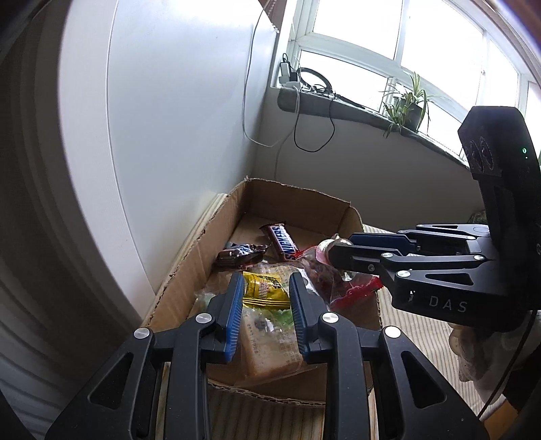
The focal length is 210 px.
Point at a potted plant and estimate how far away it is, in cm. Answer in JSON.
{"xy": [404, 112], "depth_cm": 50.7}
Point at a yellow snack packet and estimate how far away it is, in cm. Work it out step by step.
Position in the image: (265, 292)
Endpoints: (264, 308), (268, 274)
Size in the image = sqrt((268 - 264)^2 + (308 - 274)^2) = 34 px
Real size ≈ 2.1 cm
Depth = focal length * real size / size in the image = 210 * 2.1 / 34 = 13.0 cm
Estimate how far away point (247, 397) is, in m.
0.131
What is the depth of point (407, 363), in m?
0.049
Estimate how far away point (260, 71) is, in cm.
43.5
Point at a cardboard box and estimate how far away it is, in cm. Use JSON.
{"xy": [312, 216], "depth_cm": 30.9}
